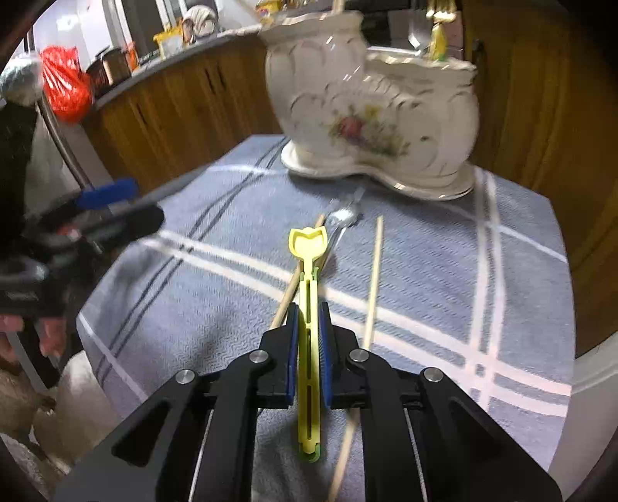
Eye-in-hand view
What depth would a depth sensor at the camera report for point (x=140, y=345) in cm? 14.2 cm
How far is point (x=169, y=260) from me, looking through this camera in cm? 19.4 cm
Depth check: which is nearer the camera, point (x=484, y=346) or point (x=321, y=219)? Point (x=484, y=346)
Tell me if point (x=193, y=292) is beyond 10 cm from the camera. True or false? True
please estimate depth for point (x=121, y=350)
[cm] 14.0 cm
